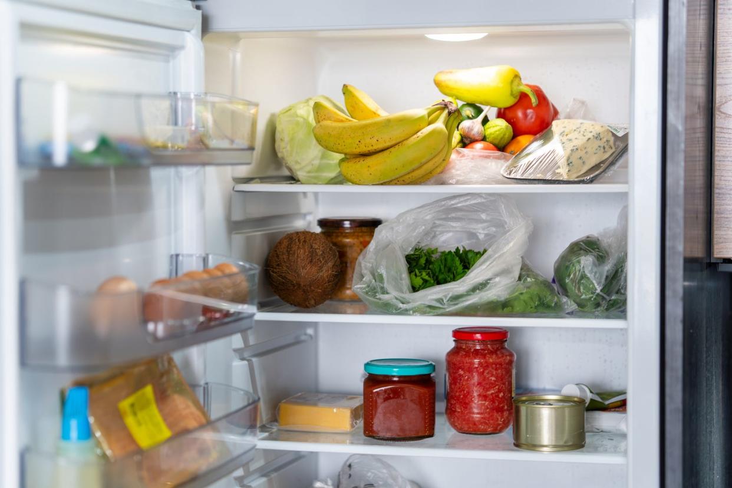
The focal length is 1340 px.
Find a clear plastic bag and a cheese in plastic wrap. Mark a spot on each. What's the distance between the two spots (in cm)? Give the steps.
Clear plastic bag: at (445, 235), depth ≈ 167.8 cm
Cheese in plastic wrap: at (569, 152), depth ≈ 154.2 cm
Difference across the image ≈ 16.5 cm
Depth difference = 167.8 − 154.2 = 13.6 cm
Distance = √(difference across the image² + depth difference²) = √(16.5² + 13.6²) = 21.4 cm
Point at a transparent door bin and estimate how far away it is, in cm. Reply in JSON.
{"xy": [129, 127], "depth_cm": 118.1}
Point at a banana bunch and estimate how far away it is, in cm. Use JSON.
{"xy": [386, 139], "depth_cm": 153.9}
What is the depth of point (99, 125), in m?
1.15
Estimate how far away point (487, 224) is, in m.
1.66
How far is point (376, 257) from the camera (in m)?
1.61
